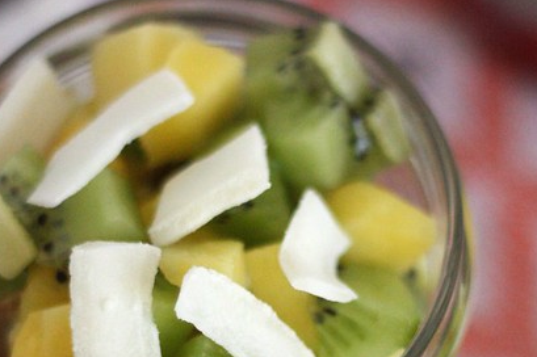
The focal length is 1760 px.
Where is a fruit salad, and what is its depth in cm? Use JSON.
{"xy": [196, 236], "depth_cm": 24.5}
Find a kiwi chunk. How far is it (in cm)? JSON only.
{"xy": [322, 106], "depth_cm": 25.5}
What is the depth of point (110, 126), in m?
0.242
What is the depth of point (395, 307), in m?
0.248
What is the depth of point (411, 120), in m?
0.266
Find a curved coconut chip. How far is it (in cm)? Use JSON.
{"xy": [259, 347], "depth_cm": 23.3}
